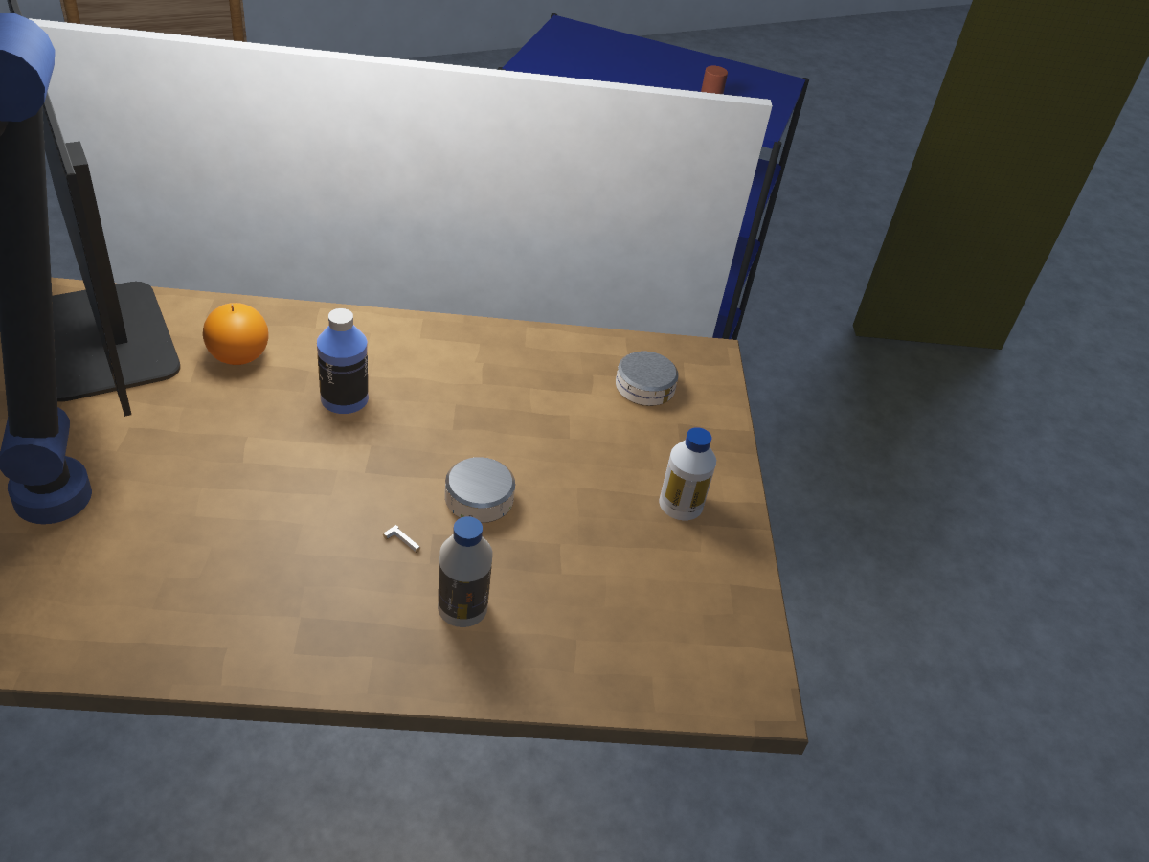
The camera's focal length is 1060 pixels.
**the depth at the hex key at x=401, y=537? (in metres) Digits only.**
1.25

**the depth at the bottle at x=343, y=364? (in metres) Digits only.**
1.34

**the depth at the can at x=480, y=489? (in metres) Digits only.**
1.28

